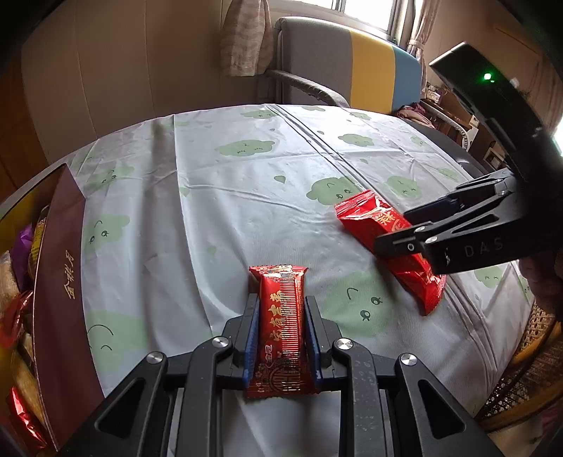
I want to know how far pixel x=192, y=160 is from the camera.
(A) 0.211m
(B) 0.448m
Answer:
(A) 0.211m
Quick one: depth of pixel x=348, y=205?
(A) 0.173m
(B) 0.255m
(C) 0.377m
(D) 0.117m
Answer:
(A) 0.173m
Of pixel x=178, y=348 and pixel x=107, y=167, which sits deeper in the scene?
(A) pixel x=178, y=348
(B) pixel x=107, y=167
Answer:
(B) pixel x=107, y=167
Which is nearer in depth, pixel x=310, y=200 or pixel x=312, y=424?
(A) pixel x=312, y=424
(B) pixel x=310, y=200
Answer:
(A) pixel x=312, y=424
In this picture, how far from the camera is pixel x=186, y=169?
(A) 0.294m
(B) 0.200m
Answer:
(B) 0.200m
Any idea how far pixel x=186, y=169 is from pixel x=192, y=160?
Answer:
0.019m
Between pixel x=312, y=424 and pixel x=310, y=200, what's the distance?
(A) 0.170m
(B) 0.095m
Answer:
(A) 0.170m
